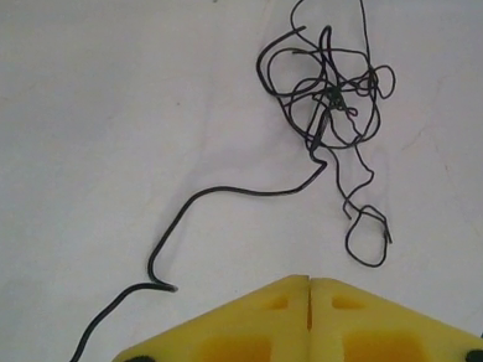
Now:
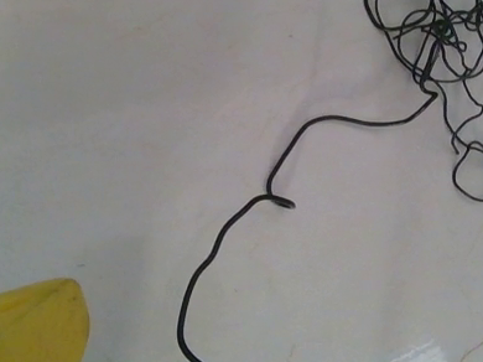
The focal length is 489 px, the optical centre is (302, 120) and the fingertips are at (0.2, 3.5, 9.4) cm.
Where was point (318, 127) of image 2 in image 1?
[206, 199]
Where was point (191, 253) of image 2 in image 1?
[53, 352]
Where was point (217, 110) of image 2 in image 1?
[94, 186]
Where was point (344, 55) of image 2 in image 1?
[235, 122]
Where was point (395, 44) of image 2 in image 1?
[287, 110]
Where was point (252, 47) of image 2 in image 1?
[135, 116]
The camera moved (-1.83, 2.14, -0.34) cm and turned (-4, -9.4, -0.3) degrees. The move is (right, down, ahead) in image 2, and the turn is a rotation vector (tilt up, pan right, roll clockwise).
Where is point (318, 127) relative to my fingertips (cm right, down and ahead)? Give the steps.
Same point in image 1: (206, 199)
Lens distortion: small
Without the rotation = (206, 199) rotated by (4, 9.4, 0.3) degrees = (288, 163)
Disparity in y = 163 − 127 = 36 px
Pixels from centre = 163 − 120 = 43 px
Depth = (focal length × move down − pixels from centre × move ahead) / disparity = (489 × 2.14 − 43 × (-0.34)) / 36 = (1046.46 − (-14.62)) / 36 = 1061.08 / 36 = 29.5 cm
Right of the camera = (x − centre x) × depth / focal length = (318 − 302) × 29.5 / 489 = 1.0 cm
Down from the camera = (y − centre y) × depth / focal length = (127 − 120) × 29.5 / 489 = 0.4 cm
From the fingertips = (right, down, depth) − fingertips = (1.0, 0.4, 29.5) − (0.2, 3.5, 9.4) = (0.8, -3.1, 20.1) cm
Between the fingers? no
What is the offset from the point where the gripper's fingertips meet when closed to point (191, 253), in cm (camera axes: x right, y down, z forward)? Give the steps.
Same point in image 1: (53, 352)
Lens distortion: small
Without the rotation = (53, 352) rotated by (4, 9.4, 0.3) degrees = (151, 297)
Disparity in y = 297 − 253 = 44 px
Pixels from centre = 297 − 120 = 177 px
Depth = (focal length × move down − pixels from centre × move ahead) / disparity = (489 × 2.14 − 177 × (-0.34)) / 44 = (1046.46 − (-60.18)) / 44 = 1106.64 / 44 = 25.2 cm
Right of the camera = (x − centre x) × depth / focal length = (191 − 302) × 25.2 / 489 = -5.7 cm
Down from the camera = (y − centre y) × depth / focal length = (253 − 120) × 25.2 / 489 = 6.9 cm
From the fingertips = (right, down, depth) − fingertips = (-5.7, 6.9, 25.2) − (0.2, 3.5, 9.4) = (-5.9, 3.4, 15.8) cm
Between the fingers? no
